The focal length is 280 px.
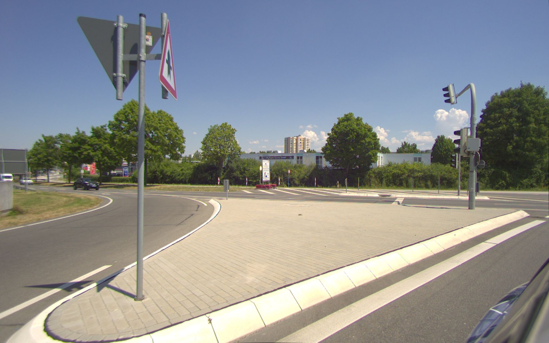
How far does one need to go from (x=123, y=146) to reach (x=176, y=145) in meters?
8.47

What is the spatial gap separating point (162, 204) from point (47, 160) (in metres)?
77.2

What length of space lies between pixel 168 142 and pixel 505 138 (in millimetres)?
52146

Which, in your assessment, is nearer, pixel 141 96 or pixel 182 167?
pixel 141 96

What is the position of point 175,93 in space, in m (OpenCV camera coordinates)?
(-1.14, -0.86, 3.38)

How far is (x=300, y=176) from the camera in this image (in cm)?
4881

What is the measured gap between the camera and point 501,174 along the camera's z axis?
3653 cm

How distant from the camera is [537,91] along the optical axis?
37165 millimetres

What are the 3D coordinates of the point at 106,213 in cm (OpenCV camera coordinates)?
(-680, 179, 1174)

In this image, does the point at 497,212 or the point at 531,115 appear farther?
the point at 531,115

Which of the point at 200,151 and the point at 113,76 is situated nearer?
the point at 113,76

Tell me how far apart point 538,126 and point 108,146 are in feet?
216

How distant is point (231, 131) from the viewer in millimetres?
57154

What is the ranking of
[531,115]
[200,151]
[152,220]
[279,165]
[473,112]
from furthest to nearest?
[200,151] > [279,165] > [531,115] > [473,112] > [152,220]

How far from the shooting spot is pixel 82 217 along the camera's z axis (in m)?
10.4

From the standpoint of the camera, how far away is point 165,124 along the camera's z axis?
1955 inches

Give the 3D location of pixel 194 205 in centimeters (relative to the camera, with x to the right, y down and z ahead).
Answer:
(-405, 191, 1503)

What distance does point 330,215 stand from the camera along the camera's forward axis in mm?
9386

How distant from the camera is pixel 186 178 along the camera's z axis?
2376 inches

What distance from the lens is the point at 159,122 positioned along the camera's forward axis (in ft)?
152

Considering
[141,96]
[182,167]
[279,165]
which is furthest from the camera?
[182,167]

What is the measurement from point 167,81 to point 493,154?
46720mm

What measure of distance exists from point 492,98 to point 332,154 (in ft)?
77.1
